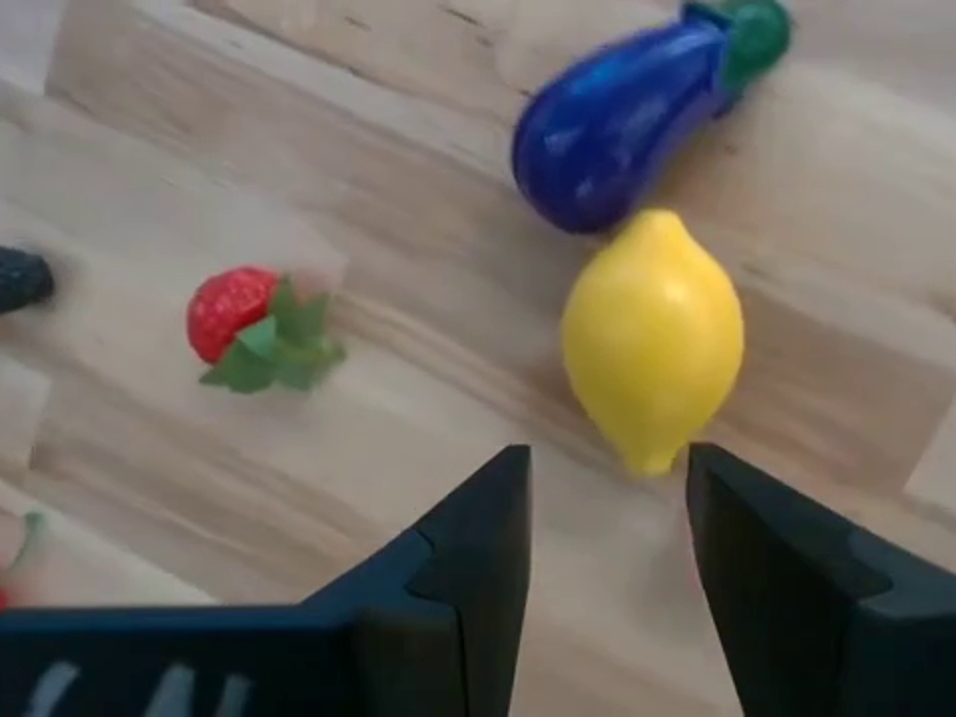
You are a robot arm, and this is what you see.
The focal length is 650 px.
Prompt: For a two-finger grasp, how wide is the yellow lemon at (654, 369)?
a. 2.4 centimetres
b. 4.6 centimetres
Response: b

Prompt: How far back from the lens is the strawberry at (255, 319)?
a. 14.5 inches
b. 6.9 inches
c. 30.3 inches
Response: b

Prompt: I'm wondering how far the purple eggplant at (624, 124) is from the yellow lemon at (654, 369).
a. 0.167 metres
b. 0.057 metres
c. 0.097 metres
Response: b

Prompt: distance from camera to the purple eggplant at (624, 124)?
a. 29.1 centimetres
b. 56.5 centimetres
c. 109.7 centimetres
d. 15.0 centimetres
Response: d

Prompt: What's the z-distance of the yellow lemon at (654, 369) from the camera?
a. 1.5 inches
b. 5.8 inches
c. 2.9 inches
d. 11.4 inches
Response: b

